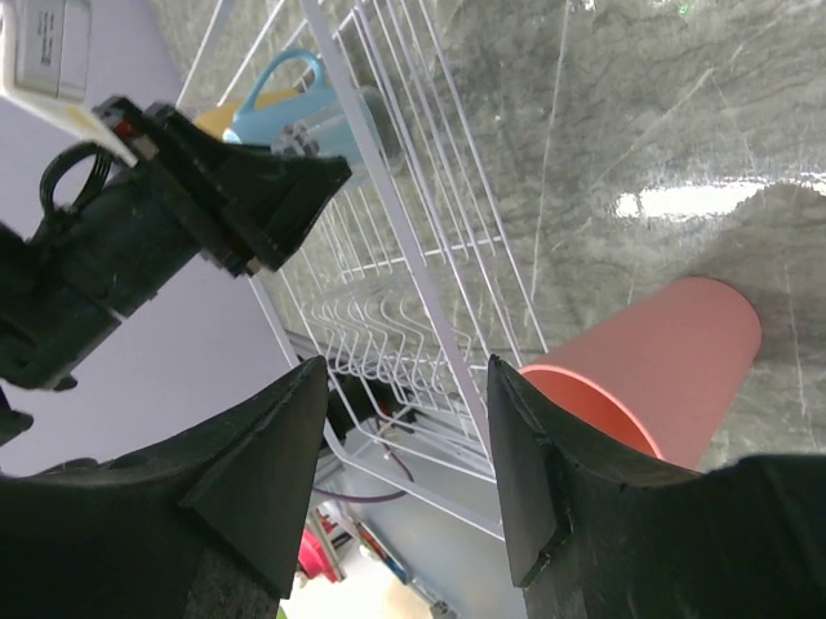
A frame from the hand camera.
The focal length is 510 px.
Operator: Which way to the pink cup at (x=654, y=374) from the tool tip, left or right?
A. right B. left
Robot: A
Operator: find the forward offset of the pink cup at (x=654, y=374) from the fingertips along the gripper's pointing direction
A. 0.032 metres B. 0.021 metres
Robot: A
